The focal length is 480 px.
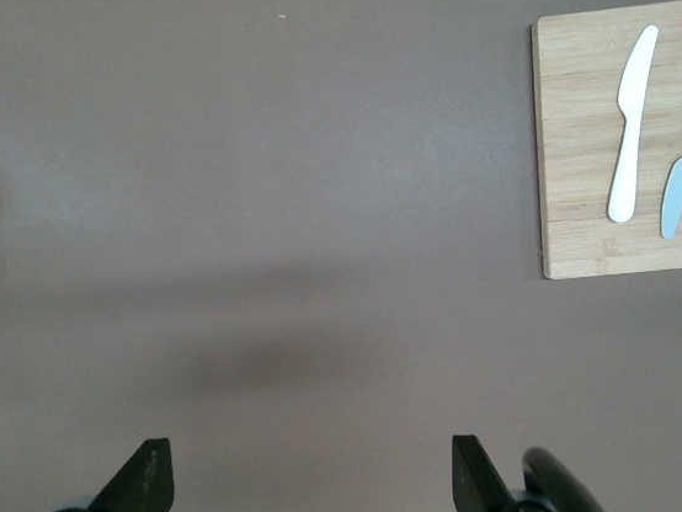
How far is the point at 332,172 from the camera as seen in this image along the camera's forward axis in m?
0.458

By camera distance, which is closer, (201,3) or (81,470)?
(201,3)

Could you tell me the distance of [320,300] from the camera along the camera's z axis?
47.0cm

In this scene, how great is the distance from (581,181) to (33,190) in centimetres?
52.6

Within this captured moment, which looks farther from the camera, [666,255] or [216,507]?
[216,507]

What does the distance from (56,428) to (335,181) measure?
39.0 cm

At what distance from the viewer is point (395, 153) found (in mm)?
455

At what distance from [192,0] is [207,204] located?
18.9 cm

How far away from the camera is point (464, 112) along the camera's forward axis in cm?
44.9

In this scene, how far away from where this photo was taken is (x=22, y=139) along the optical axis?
464mm

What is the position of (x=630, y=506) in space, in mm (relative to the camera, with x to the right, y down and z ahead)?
(301, 260, 481)

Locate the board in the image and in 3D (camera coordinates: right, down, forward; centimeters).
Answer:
(581, 158), at (22.1, -9.0, 43.7)

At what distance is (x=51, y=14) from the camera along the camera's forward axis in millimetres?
452

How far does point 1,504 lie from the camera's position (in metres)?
0.502

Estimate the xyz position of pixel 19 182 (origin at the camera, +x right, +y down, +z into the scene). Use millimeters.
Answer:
(-317, -72, 469)

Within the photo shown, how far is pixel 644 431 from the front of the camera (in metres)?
0.473

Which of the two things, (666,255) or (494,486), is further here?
(666,255)

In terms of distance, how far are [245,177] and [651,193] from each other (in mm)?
380
